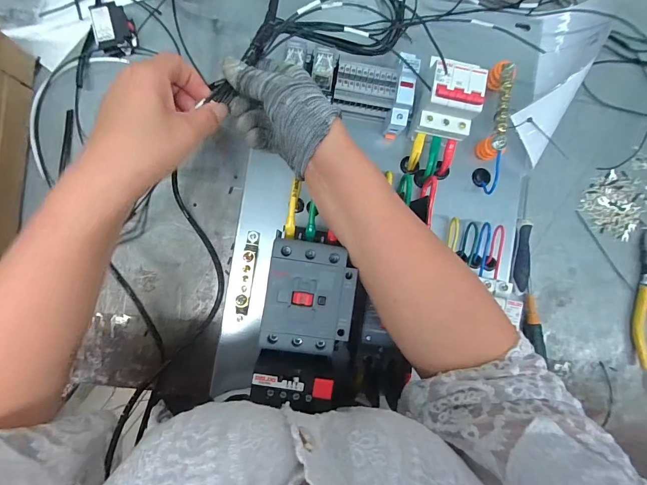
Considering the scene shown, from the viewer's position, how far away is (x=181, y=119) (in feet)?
0.873

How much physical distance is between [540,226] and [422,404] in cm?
29.8

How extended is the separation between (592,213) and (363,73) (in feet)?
1.117

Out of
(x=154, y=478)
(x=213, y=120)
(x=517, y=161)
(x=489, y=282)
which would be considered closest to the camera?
(x=154, y=478)

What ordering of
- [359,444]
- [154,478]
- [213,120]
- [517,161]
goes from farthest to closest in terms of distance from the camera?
[517,161]
[213,120]
[359,444]
[154,478]

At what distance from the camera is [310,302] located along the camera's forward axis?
11.40 inches

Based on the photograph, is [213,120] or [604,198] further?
[604,198]

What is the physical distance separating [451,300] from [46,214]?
0.280 metres

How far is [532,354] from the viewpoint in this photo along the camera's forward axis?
271 mm

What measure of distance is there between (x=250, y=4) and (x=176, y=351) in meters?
0.427

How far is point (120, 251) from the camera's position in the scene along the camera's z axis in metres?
0.403

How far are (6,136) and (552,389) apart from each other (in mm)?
559

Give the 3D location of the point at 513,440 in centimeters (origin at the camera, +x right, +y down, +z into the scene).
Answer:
(10.9, 11.3, 20.2)

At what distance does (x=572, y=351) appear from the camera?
443mm

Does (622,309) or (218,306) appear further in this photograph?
(622,309)

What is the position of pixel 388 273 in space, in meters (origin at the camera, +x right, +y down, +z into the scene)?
(0.052, 0.025, 0.281)

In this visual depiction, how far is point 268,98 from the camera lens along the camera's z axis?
0.941 feet

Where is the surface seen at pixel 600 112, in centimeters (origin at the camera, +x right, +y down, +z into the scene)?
(35.9, -16.9, 45.8)

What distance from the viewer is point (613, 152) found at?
442 millimetres

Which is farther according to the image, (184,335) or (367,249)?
(184,335)

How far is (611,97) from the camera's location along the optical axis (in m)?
0.456

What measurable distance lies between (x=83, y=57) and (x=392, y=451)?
19.72 inches

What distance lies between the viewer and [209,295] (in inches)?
16.16
